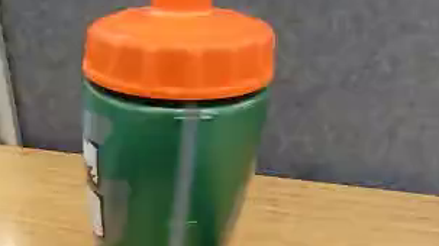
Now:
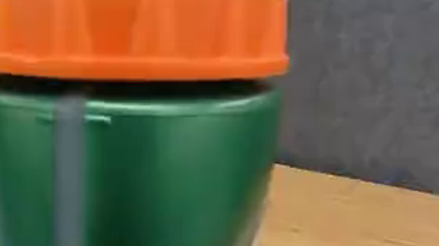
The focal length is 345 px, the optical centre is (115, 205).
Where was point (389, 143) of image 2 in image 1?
out of view
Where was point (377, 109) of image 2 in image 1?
out of view
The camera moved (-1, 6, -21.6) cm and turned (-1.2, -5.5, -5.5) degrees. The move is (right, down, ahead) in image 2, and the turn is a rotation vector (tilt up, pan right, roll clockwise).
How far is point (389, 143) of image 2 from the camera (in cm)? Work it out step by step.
Same point in image 1: out of view, so can't triangulate
Estimated depth ≈ 54.3 cm
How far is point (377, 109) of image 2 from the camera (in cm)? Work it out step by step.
Same point in image 1: out of view, so can't triangulate
Estimated depth ≈ 52.3 cm
